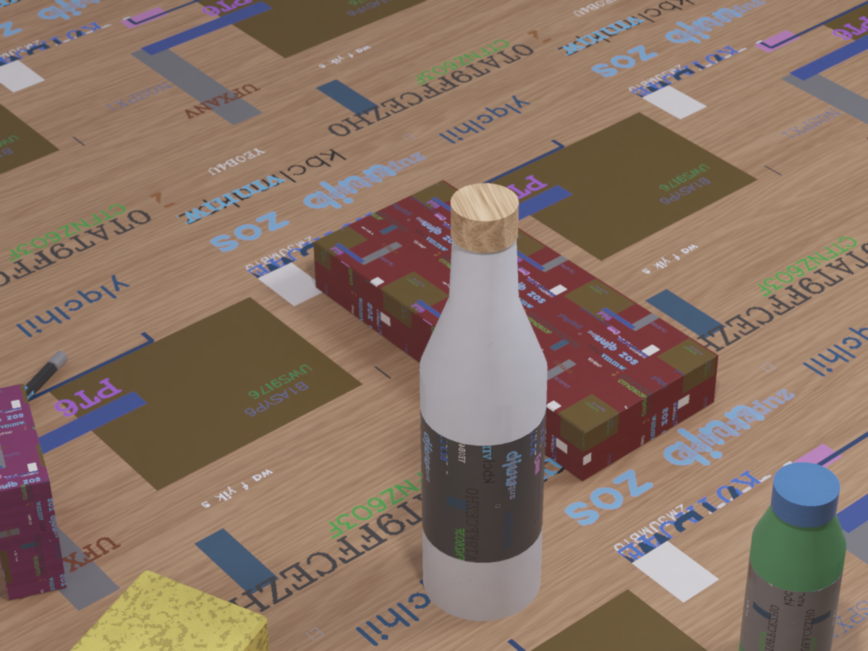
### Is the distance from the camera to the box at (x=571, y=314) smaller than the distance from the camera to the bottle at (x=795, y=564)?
no

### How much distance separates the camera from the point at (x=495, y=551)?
It's about 1003 millimeters away.

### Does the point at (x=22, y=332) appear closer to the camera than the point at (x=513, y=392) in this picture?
no

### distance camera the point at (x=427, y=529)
Estimated at 1016 millimeters.

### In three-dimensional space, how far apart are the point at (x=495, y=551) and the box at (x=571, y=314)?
About 212 millimeters.

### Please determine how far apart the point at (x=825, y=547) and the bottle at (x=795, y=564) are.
It's about 16 millimeters.

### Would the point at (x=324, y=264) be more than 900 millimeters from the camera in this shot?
yes

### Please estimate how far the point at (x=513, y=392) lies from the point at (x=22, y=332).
About 393 millimeters apart.

